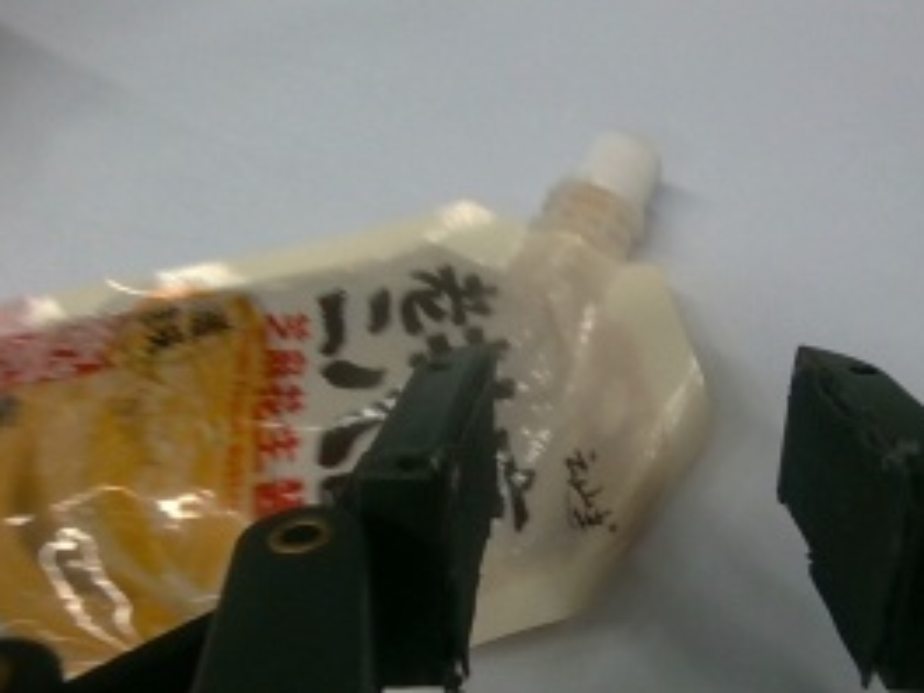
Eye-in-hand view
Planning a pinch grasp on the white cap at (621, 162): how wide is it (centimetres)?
1.6 cm
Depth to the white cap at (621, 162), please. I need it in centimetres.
15.6 cm
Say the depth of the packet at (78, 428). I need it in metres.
0.131 m
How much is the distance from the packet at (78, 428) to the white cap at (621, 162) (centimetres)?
11.2 cm
